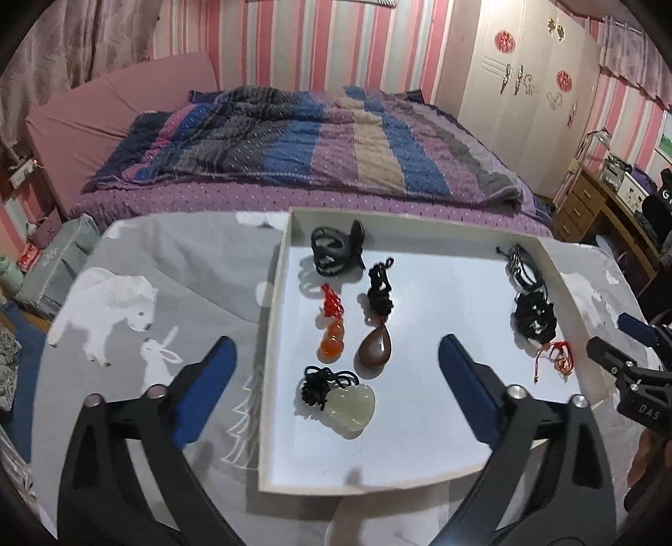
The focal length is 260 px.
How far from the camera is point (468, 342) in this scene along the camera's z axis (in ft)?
0.685

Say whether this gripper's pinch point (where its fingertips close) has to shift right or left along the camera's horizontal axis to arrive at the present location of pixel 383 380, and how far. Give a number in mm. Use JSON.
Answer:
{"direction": "right", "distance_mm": 37}

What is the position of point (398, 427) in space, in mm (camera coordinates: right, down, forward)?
(45, 115, 158)

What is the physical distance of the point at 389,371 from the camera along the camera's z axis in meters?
0.188

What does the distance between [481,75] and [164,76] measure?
95.77 inches

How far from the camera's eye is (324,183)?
82.4cm

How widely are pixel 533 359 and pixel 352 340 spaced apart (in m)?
0.192

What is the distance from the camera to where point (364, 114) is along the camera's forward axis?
124.1 centimetres

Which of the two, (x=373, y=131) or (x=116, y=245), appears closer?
(x=116, y=245)

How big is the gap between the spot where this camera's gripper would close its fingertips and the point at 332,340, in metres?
0.067

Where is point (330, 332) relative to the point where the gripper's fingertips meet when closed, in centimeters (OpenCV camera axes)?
(-0.3, 1.5, 6.8)

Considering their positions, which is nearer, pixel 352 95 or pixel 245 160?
pixel 245 160

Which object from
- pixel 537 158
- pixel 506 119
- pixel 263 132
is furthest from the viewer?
pixel 537 158

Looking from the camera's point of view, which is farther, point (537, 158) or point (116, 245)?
point (537, 158)

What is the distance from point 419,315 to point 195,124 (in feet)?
4.490

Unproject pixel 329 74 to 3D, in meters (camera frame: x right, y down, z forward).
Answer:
(-0.058, -1.854, 1.986)

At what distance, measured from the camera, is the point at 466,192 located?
0.845 m

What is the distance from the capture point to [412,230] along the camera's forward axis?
0.894 feet

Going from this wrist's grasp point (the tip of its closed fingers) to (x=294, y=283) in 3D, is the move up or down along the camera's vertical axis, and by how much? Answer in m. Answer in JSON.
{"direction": "up", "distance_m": 0.021}

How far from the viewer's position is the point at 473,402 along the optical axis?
0.076 m

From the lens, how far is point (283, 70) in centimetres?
192.6

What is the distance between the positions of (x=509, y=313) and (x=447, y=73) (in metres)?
2.543

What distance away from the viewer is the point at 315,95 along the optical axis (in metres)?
1.732

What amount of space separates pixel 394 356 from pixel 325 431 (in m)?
0.081

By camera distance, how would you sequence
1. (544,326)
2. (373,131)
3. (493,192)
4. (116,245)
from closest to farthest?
1. (544,326)
2. (116,245)
3. (493,192)
4. (373,131)

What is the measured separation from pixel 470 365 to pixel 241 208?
805 mm

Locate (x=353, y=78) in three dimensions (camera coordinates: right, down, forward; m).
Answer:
(0.169, -1.836, 2.016)
